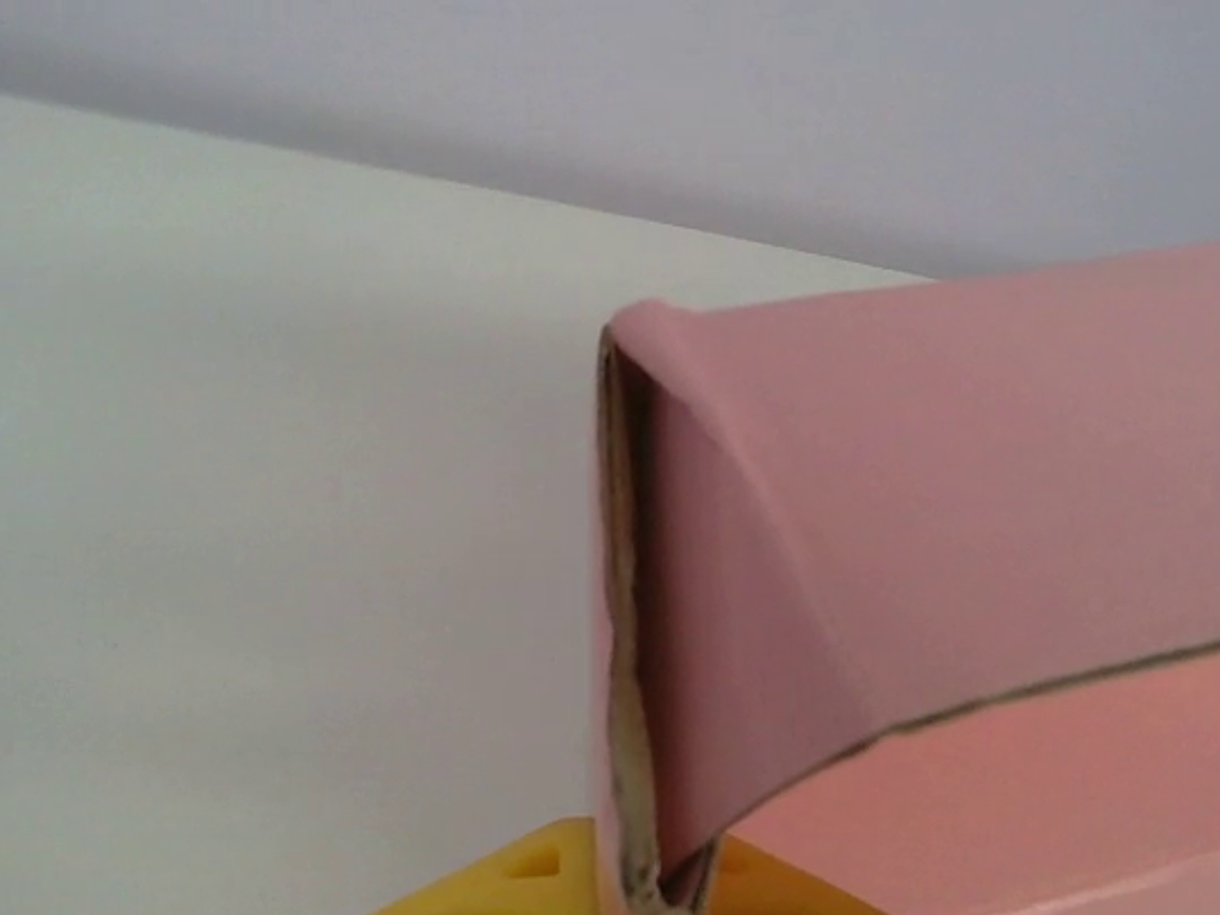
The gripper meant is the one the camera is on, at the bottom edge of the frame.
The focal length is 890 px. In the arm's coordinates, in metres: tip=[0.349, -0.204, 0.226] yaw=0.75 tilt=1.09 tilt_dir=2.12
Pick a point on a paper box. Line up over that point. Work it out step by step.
Paper box: pixel (1033, 515)
Where the gripper would land: (644, 873)
Gap right in the picture: about 0.009 m
Gap up in the picture: about 0.012 m
Picture right, in the arm's axes = (cos(yaw), sin(yaw)) = (cos(0.75), sin(0.75)) = (0.732, 0.682)
Picture up, in the arm's axes = (-sin(yaw), cos(yaw)) = (-0.682, 0.732)
Move = gap right * picture right + gap up * picture up = 0.009 * (0.732, 0.682) + 0.012 * (-0.682, 0.732) = (-0.002, 0.015) m
New position = tip + move = (0.349, -0.204) + (-0.002, 0.015) = (0.347, -0.189) m
Distance to move = sqrt((-0.002)^2 + 0.015^2) = 0.015 m
Lined up before moving (within 0.02 m)? 0.015 < 0.02, so yes
